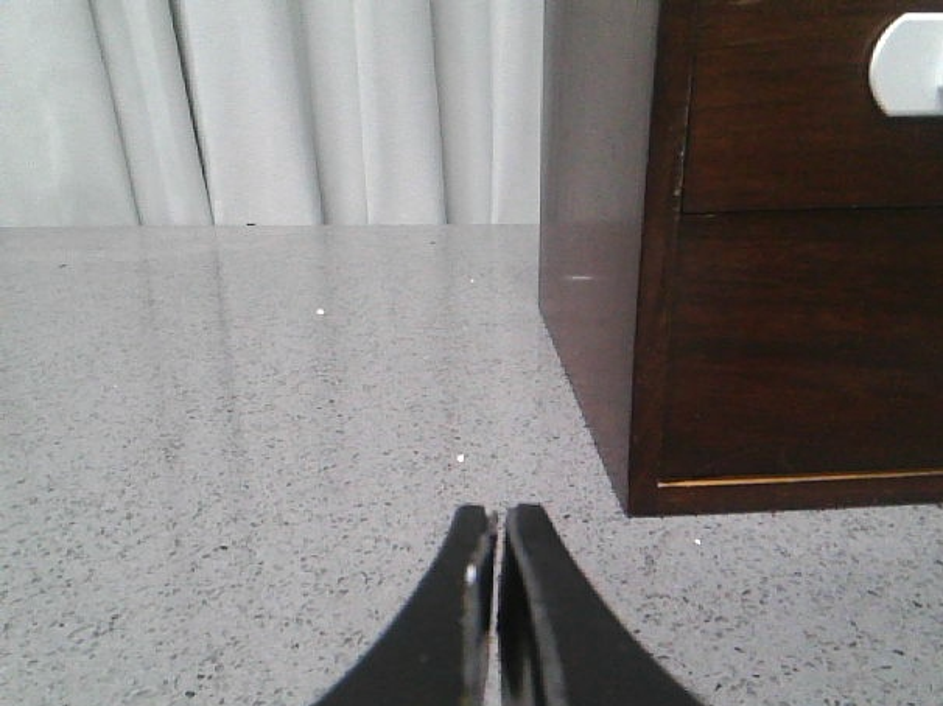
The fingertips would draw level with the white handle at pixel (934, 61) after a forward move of 152 mm.
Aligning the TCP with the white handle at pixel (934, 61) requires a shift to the right.
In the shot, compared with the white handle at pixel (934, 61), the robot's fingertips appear lower.
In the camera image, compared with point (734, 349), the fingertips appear lower.
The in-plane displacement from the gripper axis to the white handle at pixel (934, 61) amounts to 135 mm to the right and 69 mm up.
